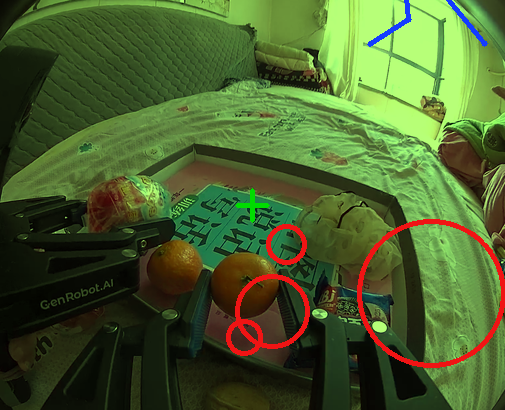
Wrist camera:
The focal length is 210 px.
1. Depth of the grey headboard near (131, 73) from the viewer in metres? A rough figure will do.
The grey headboard near (131, 73) lies at roughly 0.60 m from the camera.
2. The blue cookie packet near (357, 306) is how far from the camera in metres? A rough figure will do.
Relative to the camera, the blue cookie packet near (357, 306) sits at a depth of 0.10 m.
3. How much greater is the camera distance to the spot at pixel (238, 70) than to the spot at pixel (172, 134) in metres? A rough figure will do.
Along the optical axis, the spot at pixel (238, 70) lies beyond the spot at pixel (172, 134) by 0.90 m.
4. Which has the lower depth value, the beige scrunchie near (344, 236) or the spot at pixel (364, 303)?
Between the spot at pixel (364, 303) and the beige scrunchie near (344, 236), the nearer to the camera turns out to be the spot at pixel (364, 303).
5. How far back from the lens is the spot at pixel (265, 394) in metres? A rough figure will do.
The estimated depth of the spot at pixel (265, 394) from the camera is 0.07 m.
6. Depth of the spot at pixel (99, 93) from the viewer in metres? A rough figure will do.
The scene depth at the spot at pixel (99, 93) is 0.50 m.
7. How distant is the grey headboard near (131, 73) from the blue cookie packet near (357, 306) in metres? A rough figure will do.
The distance of the blue cookie packet near (357, 306) from the grey headboard near (131, 73) is about 0.96 m.
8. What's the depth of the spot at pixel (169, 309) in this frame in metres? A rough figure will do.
The spot at pixel (169, 309) sits 0.08 m from the camera.
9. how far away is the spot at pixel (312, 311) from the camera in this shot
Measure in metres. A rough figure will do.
The distance from the camera to the spot at pixel (312, 311) is 0.07 m.
